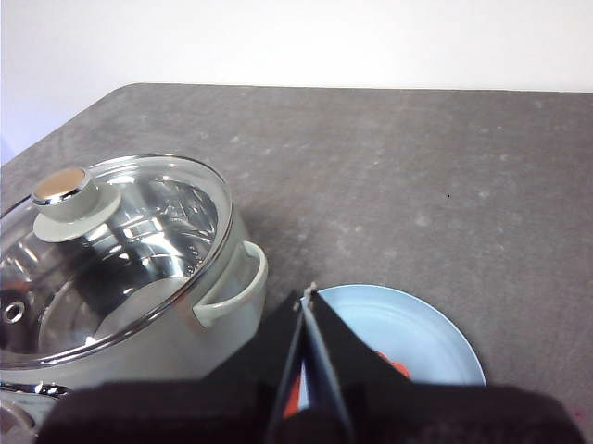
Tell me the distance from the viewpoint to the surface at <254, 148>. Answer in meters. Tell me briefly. In camera coordinates, the surface at <254, 148> has a depth of 0.687 meters.
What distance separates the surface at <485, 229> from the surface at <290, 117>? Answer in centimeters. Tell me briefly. The distance separating the surface at <485, 229> and the surface at <290, 117> is roughly 40.7 centimeters.
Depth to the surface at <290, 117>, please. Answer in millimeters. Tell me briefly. The surface at <290, 117> appears at a camera distance of 744 millimeters.
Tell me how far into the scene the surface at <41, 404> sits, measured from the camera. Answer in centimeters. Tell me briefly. The surface at <41, 404> is at a depth of 28.2 centimeters.
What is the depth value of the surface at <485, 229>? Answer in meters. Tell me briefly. The camera is separated from the surface at <485, 229> by 0.468 meters.
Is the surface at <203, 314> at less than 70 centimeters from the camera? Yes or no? Yes.
